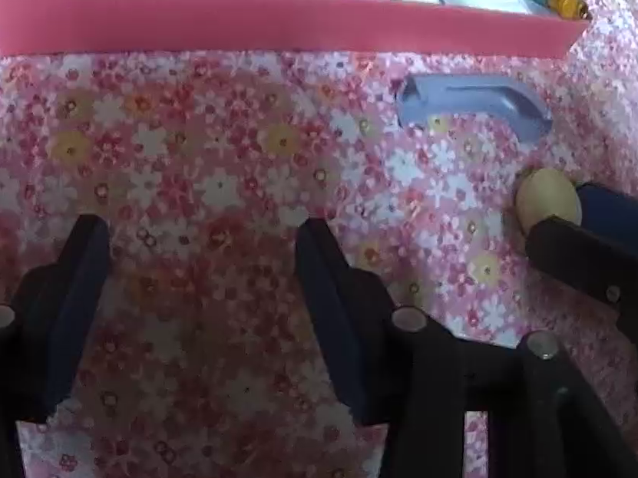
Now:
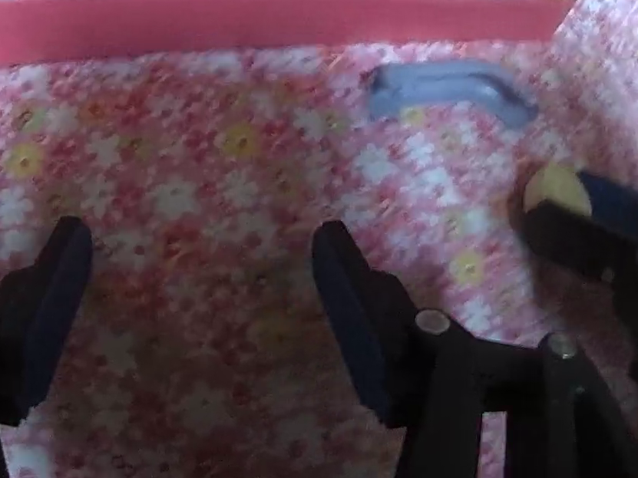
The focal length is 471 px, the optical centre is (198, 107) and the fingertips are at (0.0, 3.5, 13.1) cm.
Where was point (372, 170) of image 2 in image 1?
[402, 173]
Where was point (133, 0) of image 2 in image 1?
out of view
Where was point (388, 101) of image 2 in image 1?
[416, 109]
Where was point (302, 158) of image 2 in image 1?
[338, 158]
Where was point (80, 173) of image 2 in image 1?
[127, 163]
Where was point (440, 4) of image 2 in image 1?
[465, 19]
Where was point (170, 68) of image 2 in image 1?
[214, 65]
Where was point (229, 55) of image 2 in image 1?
[269, 56]
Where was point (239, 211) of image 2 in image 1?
[279, 205]
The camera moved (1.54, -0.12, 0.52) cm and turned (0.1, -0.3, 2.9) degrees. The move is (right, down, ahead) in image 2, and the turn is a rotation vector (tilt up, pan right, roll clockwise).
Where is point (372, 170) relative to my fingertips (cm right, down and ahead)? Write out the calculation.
In image 1: (402, 173)
Lens distortion: too large to triangulate
Depth by eye ≈ 14.7 cm
Right of the camera ≈ 5.8 cm
Down from the camera ≈ 2.1 cm
From the fingertips = (right, down, depth) - fingertips = (5.8, 2.1, 14.7) - (0.0, 3.5, 13.1) = (5.8, -1.4, 1.6) cm
Between the fingers? no
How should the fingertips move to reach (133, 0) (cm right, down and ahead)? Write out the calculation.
In image 1: out of view, so can't triangulate
Depth by eye ≈ 14.4 cm
Right of the camera = (x - centre x) * depth / focal length = (133 - 198) * 14.4 / 471 = -2.0 cm
Down from the camera = (y - centre y) * depth / focal length = (0 - 107) * 14.4 / 471 = -3.3 cm
From the fingertips = (right, down, depth) - fingertips = (-2.0, -3.3, 14.4) - (0.0, 3.5, 13.1) = (-2.0, -6.8, 1.3) cm
Between the fingers? no
